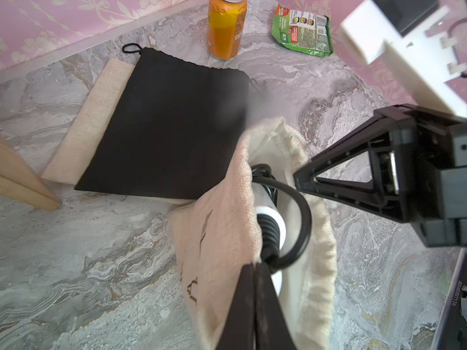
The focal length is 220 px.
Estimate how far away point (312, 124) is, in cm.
44.2
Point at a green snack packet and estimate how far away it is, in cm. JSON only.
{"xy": [298, 29], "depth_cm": 52.2}
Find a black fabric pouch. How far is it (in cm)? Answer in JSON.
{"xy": [163, 153], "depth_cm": 33.0}
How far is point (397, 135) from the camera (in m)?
0.140
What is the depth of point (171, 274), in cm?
28.8
